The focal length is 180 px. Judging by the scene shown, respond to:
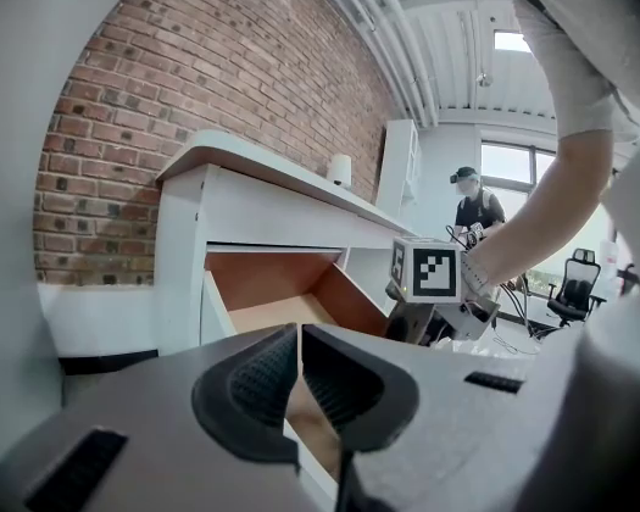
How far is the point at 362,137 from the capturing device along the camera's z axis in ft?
4.54

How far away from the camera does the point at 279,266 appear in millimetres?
287

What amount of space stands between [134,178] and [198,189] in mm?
527

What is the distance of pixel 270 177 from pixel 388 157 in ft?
6.10

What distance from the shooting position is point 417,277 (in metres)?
0.19

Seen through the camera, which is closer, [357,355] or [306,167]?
[357,355]

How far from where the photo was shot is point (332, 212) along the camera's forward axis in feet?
1.05

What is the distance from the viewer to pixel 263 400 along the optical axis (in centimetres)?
6.9

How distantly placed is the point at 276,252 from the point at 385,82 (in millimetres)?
2470

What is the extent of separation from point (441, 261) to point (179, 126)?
78.7 centimetres

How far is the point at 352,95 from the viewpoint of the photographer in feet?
3.72

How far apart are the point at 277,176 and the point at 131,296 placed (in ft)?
2.26

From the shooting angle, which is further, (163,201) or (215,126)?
(215,126)

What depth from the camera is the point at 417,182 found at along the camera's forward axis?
2.15m

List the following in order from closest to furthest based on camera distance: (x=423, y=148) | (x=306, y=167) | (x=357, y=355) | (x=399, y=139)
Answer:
(x=357, y=355)
(x=306, y=167)
(x=399, y=139)
(x=423, y=148)

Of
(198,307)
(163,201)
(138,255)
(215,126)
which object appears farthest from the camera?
(215,126)

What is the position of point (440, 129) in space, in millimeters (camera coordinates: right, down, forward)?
(1940, -1878, 2258)

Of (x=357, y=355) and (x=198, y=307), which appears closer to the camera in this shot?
(x=357, y=355)

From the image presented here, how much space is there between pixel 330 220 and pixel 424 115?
2.98 m

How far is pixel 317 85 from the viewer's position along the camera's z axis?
33.02 inches

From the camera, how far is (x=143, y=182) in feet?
1.31

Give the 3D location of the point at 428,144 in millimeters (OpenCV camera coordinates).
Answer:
(1718, -1651, 2370)

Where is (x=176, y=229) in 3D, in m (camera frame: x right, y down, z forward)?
(-0.210, -0.035, 0.220)
